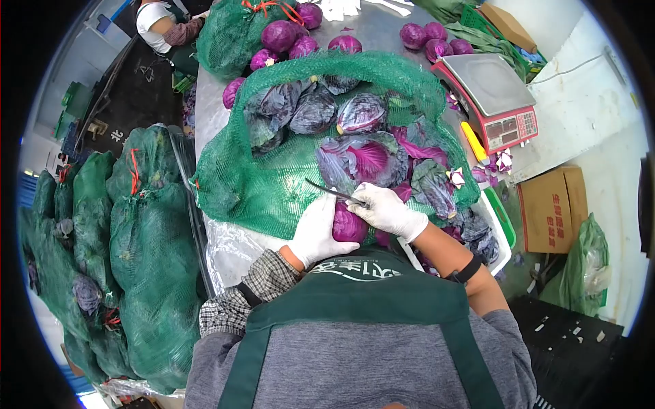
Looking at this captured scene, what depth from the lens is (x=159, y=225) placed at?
0.422m

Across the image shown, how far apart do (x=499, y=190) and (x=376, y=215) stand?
5.004 feet

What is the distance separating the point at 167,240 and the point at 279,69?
1.717 feet

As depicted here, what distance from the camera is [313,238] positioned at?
36.5 cm

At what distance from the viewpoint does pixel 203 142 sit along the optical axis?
1.943ft

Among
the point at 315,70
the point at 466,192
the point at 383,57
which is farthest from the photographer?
the point at 466,192

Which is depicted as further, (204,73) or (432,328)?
(204,73)

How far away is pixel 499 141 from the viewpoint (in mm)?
435

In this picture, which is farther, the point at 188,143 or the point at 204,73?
the point at 188,143

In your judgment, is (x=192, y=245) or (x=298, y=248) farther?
(x=192, y=245)

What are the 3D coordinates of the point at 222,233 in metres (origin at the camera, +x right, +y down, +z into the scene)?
(-0.317, 0.077, 0.526)

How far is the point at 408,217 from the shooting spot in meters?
0.339

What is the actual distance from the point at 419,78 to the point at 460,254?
40.2 cm

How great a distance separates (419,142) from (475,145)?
17.4 centimetres

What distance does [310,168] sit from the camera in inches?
20.97

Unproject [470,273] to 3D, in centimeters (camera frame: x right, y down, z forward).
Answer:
(22.3, 11.1, 28.0)

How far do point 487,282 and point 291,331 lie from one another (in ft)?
0.956

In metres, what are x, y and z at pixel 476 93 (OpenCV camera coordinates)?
(0.372, -0.298, 0.399)

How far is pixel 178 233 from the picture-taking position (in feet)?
1.558

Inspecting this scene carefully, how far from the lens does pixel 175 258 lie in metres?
0.436

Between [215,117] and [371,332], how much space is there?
76.5cm

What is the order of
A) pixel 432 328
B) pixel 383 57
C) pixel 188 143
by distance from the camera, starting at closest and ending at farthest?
pixel 432 328, pixel 383 57, pixel 188 143

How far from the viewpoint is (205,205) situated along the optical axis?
460 mm
